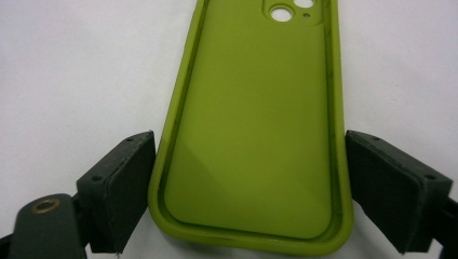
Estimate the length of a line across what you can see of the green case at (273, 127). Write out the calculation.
Real size ~ 6.7 cm
Endpoints: (164, 127), (342, 127)
Size in pixels = 342 - 164 = 178 px
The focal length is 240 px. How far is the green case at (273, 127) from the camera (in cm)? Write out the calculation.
Depth = focal length * real size / size in pixels = 240 * 6.7 / 178 = 9.0 cm
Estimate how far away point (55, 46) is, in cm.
13.1
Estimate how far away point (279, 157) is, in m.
0.089
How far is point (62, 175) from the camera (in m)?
0.104
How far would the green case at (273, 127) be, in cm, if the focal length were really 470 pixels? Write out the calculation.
Depth = focal length * real size / size in pixels = 470 * 6.7 / 178 = 17.7 cm
